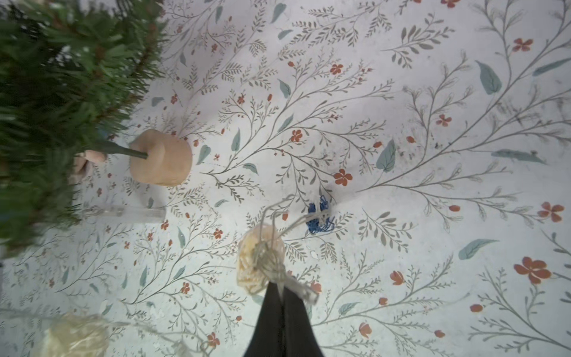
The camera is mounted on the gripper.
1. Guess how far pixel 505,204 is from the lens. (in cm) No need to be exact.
Approx. 17 cm.
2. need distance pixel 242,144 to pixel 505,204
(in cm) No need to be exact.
Approx. 28 cm.
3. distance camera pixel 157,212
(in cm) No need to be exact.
Approx. 31 cm.
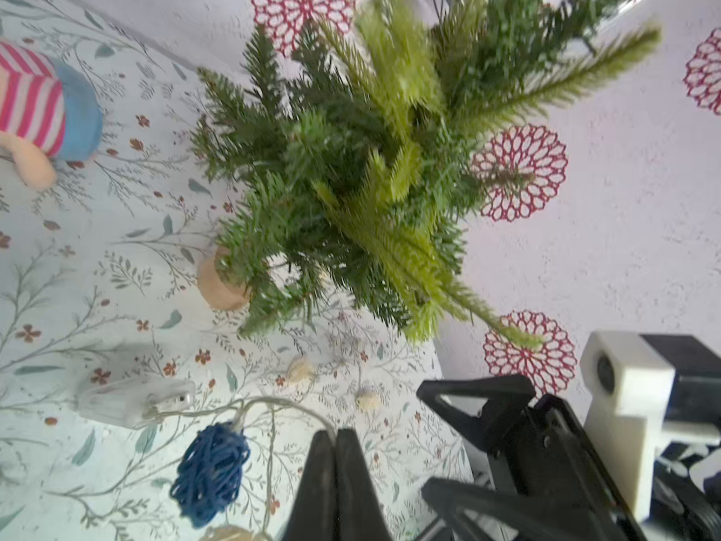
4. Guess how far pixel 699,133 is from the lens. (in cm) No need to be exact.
Approx. 56 cm.
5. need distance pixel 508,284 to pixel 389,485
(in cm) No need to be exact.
Approx. 48 cm.
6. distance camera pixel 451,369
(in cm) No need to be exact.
Approx. 80 cm.
